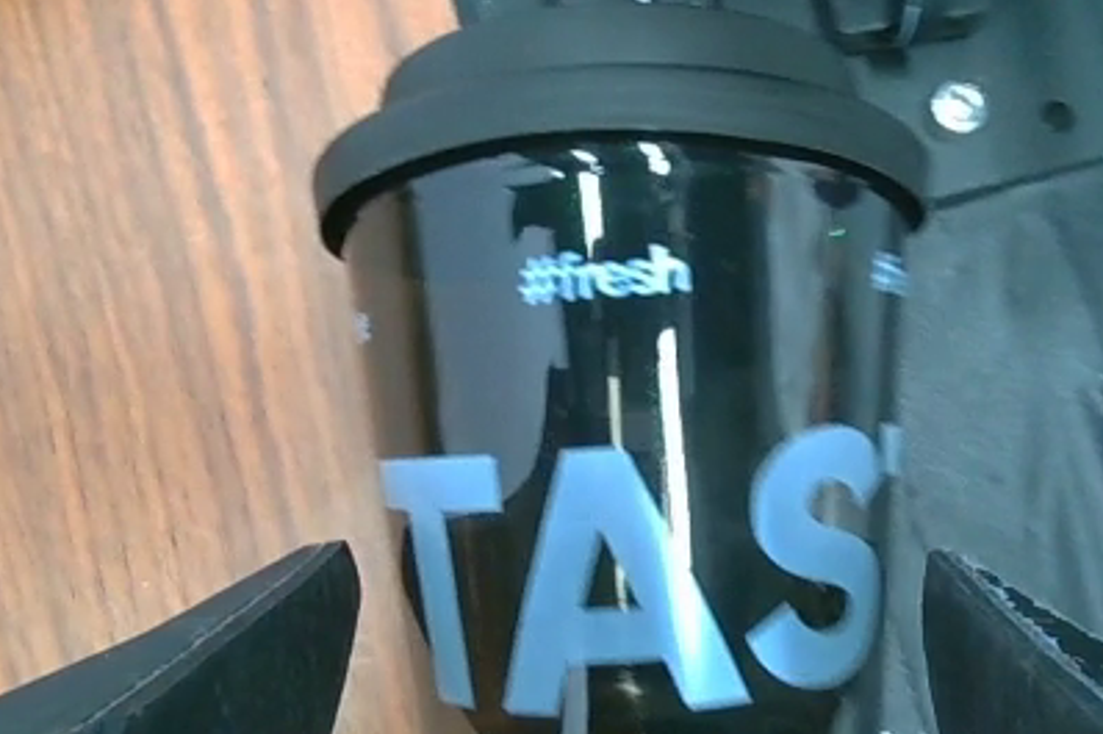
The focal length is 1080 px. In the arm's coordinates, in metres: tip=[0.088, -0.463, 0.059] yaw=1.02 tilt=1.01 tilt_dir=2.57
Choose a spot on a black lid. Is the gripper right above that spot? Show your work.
Black lid: at (583, 70)
Where the gripper would land: (636, 574)
Offset right in the image ~ -0.005 m
Offset up in the image ~ 0.057 m
Image right, in the arm's axes = (cos(yaw), sin(yaw)) = (cos(1.02), sin(1.02)) = (0.523, 0.852)
Image up, in the arm's axes = (-sin(yaw), cos(yaw)) = (-0.852, 0.523)
Move = offset right * image right + offset up * image up = -0.005 * (0.523, 0.852) + 0.057 * (-0.852, 0.523) = (-0.051, 0.026) m
Goal = tip + move = (0.088, -0.463) + (-0.051, 0.026) = (0.037, -0.437) m
Distance to move = sqrt((-0.051)**2 + 0.026**2) = 0.057 m
Lined up (within 0.02 m)? 0.057 >= 0.02, so no
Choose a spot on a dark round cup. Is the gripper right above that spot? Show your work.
Dark round cup: at (613, 222)
Where the gripper would land: (636, 574)
Offset right in the image ~ -0.002 m
Offset up in the image ~ 0.039 m
Image right, in the arm's axes = (cos(yaw), sin(yaw)) = (cos(1.02), sin(1.02)) = (0.523, 0.852)
Image up, in the arm's axes = (-sin(yaw), cos(yaw)) = (-0.852, 0.523)
Move = offset right * image right + offset up * image up = -0.002 * (0.523, 0.852) + 0.039 * (-0.852, 0.523) = (-0.034, 0.019) m
Goal = tip + move = (0.088, -0.463) + (-0.034, 0.019) = (0.054, -0.444) m
Distance to move = sqrt((-0.034)**2 + 0.019**2) = 0.039 m
Lined up (within 0.02 m)? 0.039 >= 0.02, so no
